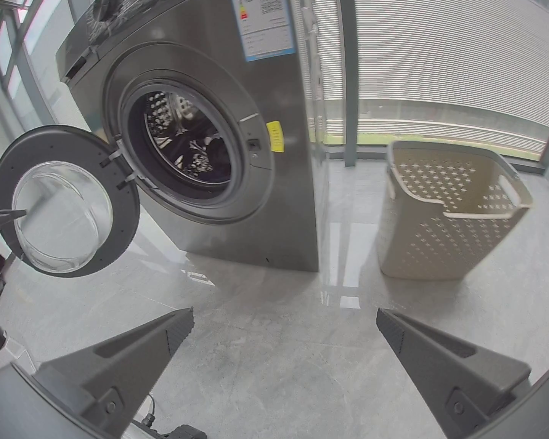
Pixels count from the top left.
Depth to the spot at pixel x=220, y=235, please. Use cm. -> The spot at pixel x=220, y=235 sits about 60 cm away.
What's the straight distance from the spot at pixel x=366, y=324 over to the spot at pixel x=331, y=286 (cm)? -> I'd say 16 cm.
What's the camera's distance to the spot at pixel x=331, y=286 (cm)? -> The spot at pixel x=331, y=286 sits about 60 cm away.
Camera-to-spot at pixel x=225, y=37 range (cm)? -> 20 cm.
From the spot at pixel x=220, y=235, how far is the spot at pixel x=267, y=39 (cm)? -> The distance is about 52 cm.
which one closer to camera, the spot at pixel x=267, y=39 or the spot at pixel x=117, y=88? -> Going with the spot at pixel x=267, y=39.
